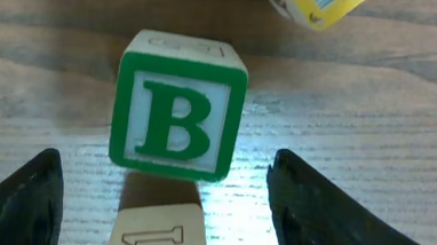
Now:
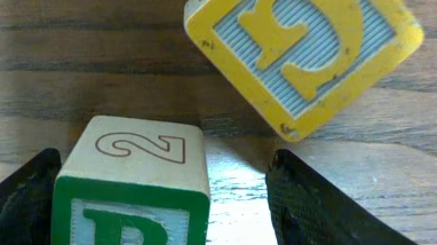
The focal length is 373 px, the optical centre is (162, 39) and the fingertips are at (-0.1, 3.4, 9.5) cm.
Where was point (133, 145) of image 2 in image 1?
[180, 44]
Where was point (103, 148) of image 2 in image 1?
[156, 43]
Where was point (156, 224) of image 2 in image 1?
[202, 97]
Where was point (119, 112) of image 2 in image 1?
[162, 29]
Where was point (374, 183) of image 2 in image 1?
[375, 103]
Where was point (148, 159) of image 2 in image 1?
[194, 51]
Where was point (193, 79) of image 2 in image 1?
[228, 3]
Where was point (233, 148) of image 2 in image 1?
[255, 68]
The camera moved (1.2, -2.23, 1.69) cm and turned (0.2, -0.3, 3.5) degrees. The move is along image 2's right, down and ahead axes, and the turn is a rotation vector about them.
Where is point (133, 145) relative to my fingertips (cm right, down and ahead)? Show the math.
Same point in image 1: (180, 44)
Lens distortion: small
Corrected for the turn = (180, 44) rotated by (-0.2, 0.3, -3.5) degrees = (182, 44)
Shift in y = 44 − 145 = -101 px
Pixels from centre = 44 − 39 = 5 px
Depth = (focal length × move down − pixels from centre × move ahead) / shift = (373 × (-2.23) − 5 × 1.69) / (-101) = (-831.79 − 8.45) / (-101) = -840.24 / (-101) = 8.3 cm
Right of the camera = (x − centre x) × depth / focal length = (133 − 162) × 8.3 / 373 = -0.6 cm
Down from the camera = (y − centre y) × depth / focal length = (145 − 39) × 8.3 / 373 = 2.4 cm
Offset = (right, down, depth) − fingertips = (-0.6, 2.4, 8.3) − (-0.1, 3.4, 9.5) = (-0.5, -1.0, -1.2) cm
Between the fingers? maybe
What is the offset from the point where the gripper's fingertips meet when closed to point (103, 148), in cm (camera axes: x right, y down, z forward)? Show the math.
Same point in image 1: (156, 43)
Lens distortion: small
Corrected for the turn = (156, 43) rotated by (-0.2, 0.3, -3.5) degrees = (158, 45)
Shift in y = 45 − 148 = -103 px
Pixels from centre = 45 − 39 = 6 px
Depth = (focal length × move down − pixels from centre × move ahead) / shift = (373 × (-2.23) − 6 × 1.69) / (-103) = (-831.79 − 10.14) / (-103) = -841.93 / (-103) = 8.2 cm
Right of the camera = (x − centre x) × depth / focal length = (103 − 162) × 8.2 / 373 = -1.3 cm
Down from the camera = (y − centre y) × depth / focal length = (148 − 39) × 8.2 / 373 = 2.4 cm
Offset = (right, down, depth) − fingertips = (-1.3, 2.4, 8.2) − (-0.1, 3.4, 9.5) = (-1.2, -1.0, -1.3) cm
Between the fingers? maybe
